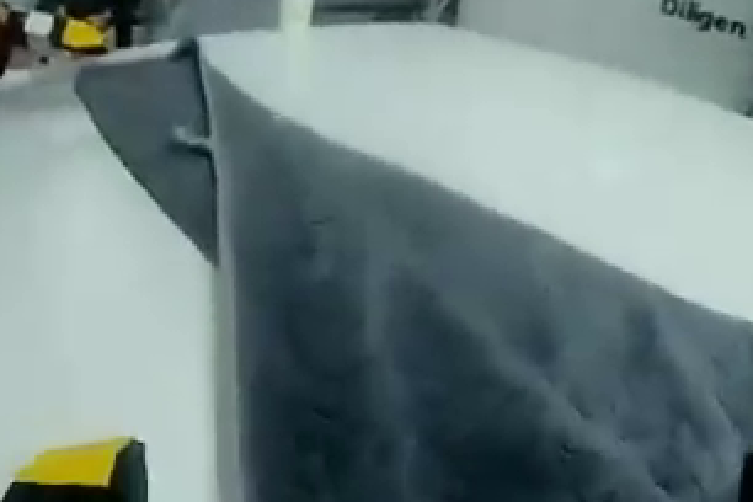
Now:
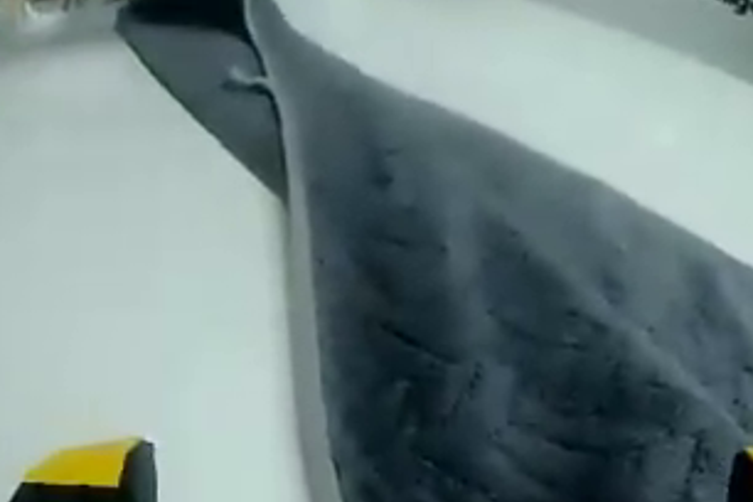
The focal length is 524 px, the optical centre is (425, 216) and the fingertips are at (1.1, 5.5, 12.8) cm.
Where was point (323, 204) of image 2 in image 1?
[249, 274]
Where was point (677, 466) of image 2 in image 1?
out of view
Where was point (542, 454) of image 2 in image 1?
out of view
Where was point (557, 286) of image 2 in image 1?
[470, 352]
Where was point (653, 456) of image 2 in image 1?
out of view
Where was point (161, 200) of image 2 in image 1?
[103, 269]
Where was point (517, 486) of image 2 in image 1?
out of view
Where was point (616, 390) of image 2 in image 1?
[524, 455]
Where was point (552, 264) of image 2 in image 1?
[468, 329]
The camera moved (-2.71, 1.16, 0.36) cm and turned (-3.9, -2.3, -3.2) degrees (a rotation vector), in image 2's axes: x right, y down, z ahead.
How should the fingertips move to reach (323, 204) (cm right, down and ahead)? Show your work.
Match in image 1: (249, 274)
Lens distortion: too large to triangulate
Depth by eye ≈ 24.7 cm
Right of the camera = (x − centre x) × depth / focal length = (323 − 425) × 24.7 / 524 = -4.8 cm
Down from the camera = (y − centre y) × depth / focal length = (204 − 216) × 24.7 / 524 = -0.6 cm
Offset = (right, down, depth) − fingertips = (-4.8, -0.6, 24.7) − (1.1, 5.5, 12.8) = (-5.9, -6.1, 11.9) cm
Would closing now pinch that exact spot? no
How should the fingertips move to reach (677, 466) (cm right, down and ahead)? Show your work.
Match in image 1: out of view, so can't triangulate
Depth by eye ≈ 13.6 cm
Right of the camera ≈ 7.9 cm
Down from the camera ≈ 7.8 cm
Offset = (right, down, depth) − fingertips = (7.9, 7.8, 13.6) − (1.1, 5.5, 12.8) = (6.8, 2.3, 0.8) cm
Would closing now pinch that exact spot? no
